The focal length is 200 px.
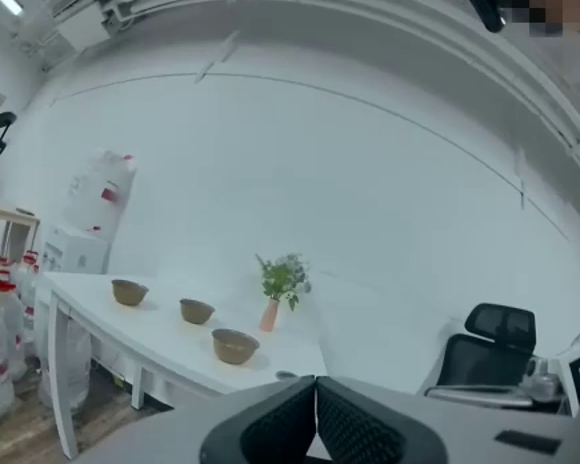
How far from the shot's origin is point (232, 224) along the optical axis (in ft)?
3.35

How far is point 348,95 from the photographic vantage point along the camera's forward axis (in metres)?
1.22

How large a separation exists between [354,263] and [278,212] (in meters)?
0.45

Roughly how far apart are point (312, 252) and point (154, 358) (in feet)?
2.51

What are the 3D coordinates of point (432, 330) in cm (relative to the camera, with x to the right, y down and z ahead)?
(74.8, 49.0, 81.0)

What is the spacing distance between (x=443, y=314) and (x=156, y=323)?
1256 millimetres

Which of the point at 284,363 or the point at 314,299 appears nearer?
the point at 284,363

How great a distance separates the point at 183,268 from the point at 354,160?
1073 millimetres

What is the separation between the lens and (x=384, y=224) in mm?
978

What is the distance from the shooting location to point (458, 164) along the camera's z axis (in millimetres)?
1063

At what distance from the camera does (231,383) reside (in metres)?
0.31

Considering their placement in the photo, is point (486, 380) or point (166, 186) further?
point (166, 186)

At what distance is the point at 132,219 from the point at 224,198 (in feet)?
1.97

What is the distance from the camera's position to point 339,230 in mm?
983

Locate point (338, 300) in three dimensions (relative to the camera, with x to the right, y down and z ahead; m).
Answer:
(0.226, 0.322, 0.890)

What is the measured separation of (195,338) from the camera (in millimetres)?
464

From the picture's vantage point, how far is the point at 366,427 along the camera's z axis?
0.05m

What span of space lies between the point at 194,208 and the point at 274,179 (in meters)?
0.45

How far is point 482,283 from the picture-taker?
2.798 feet

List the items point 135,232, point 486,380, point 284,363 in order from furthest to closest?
point 135,232 → point 486,380 → point 284,363

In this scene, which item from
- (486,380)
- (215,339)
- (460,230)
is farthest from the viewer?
(460,230)

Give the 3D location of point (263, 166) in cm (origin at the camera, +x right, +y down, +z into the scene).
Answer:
(-14.6, -35.9, 110.2)

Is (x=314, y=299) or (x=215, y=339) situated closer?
(x=215, y=339)
